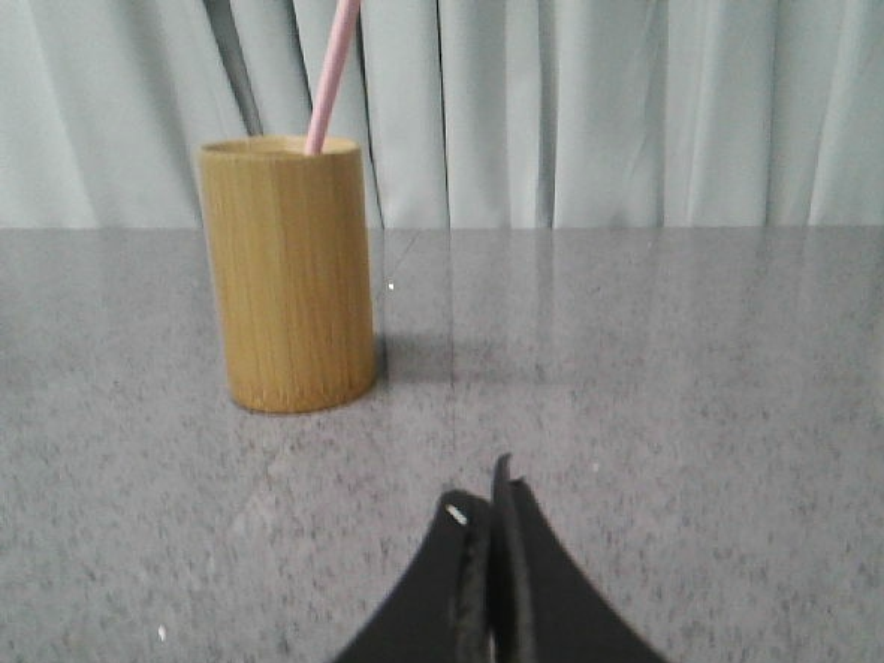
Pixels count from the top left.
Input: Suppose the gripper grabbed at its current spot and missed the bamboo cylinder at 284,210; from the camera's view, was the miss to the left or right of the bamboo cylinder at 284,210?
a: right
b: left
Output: a
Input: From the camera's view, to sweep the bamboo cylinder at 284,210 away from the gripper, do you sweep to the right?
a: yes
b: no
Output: b
